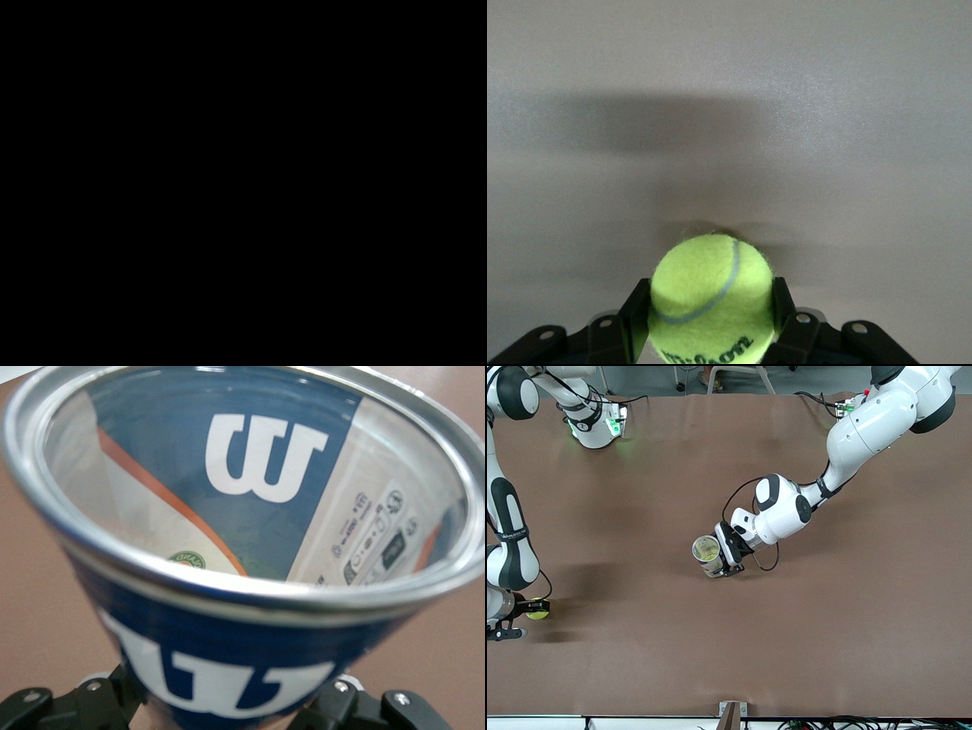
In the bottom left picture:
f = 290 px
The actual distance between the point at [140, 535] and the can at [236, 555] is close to 6.5 cm.
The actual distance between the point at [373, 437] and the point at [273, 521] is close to 6.9 cm.
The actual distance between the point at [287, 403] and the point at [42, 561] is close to 24.5 cm.
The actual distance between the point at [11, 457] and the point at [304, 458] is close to 11.9 cm.
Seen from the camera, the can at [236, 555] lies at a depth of 19.4 cm.
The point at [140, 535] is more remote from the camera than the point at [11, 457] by 8.0 cm.
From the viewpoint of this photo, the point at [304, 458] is 14.9 cm away.
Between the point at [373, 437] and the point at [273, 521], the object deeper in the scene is the point at [273, 521].
